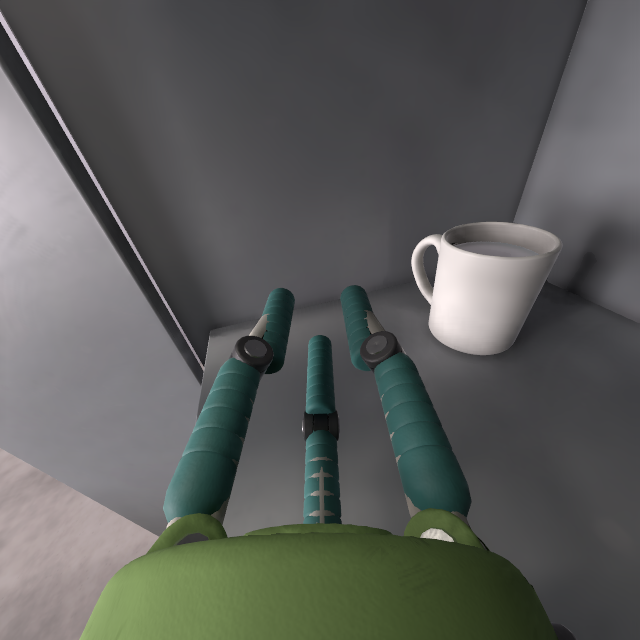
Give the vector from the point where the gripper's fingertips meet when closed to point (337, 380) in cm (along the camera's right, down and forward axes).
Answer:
(1.6, 5.0, 9.4)

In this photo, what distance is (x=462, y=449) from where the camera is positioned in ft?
0.545

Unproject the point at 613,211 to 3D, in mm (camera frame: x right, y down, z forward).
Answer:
(277, -102, 237)

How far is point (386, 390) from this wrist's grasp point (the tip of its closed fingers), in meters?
0.061

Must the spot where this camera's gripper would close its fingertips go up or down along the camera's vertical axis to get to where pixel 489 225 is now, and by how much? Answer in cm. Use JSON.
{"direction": "up", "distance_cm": 8.9}

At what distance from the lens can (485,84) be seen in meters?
0.236

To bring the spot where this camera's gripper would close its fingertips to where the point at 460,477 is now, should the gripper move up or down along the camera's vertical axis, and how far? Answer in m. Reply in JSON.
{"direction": "down", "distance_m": 0.030}

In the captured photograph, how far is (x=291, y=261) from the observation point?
0.939ft

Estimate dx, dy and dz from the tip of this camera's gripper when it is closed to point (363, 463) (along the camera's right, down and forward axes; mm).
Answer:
(30, 92, 36)

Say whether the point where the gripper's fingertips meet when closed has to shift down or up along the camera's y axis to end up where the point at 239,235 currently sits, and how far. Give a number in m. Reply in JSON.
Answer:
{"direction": "up", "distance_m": 0.090}

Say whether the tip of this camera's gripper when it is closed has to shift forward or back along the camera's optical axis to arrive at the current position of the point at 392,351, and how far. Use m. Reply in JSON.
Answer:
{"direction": "back", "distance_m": 0.048}

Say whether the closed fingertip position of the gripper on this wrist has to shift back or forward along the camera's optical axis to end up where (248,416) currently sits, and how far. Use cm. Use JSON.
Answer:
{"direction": "back", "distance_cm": 5.7}

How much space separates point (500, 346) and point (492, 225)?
0.108 m

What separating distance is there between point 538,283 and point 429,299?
0.321 ft

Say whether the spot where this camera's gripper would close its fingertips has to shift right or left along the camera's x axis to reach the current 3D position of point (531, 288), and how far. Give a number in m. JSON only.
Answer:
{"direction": "right", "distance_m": 0.154}

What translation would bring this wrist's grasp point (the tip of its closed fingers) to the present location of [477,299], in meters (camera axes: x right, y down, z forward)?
(0.123, -0.019, 0.064)

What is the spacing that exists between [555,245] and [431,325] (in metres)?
0.109

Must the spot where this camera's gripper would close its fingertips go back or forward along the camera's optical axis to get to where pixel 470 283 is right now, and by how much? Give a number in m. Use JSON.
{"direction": "forward", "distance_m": 0.061}

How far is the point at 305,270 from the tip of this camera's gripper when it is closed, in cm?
17.9

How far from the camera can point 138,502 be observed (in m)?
0.594
